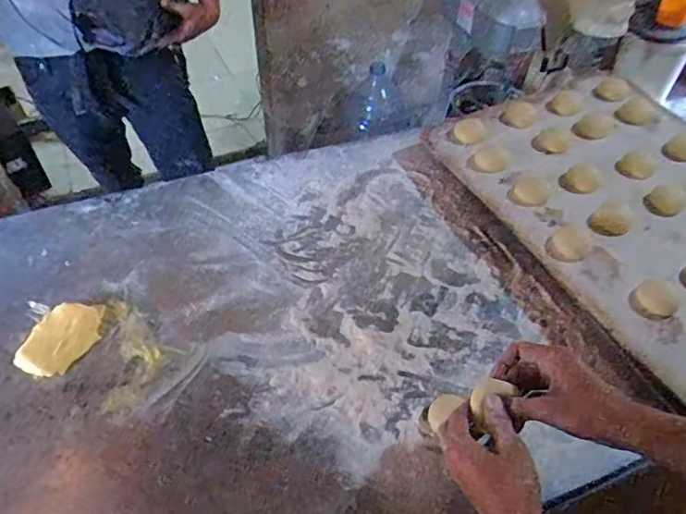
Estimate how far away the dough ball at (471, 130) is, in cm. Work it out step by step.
Edges: (452, 131), (486, 131)
Physical size ≈ 5.4 cm
Size in the image = 486 - 452 = 34 px
Focal length ≈ 570 px
Depth = focal length × physical size / size in the image = 570 × 5.4 / 34 = 90.5 cm
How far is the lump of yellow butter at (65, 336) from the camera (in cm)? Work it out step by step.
Edges: (27, 373), (99, 304)
Physical size ≈ 12.1 cm
Size in the image = √((99 - 27)² + (373 - 304)²) = 100 px
Depth = focal length × physical size / size in the image = 570 × 12.1 / 100 = 69.0 cm
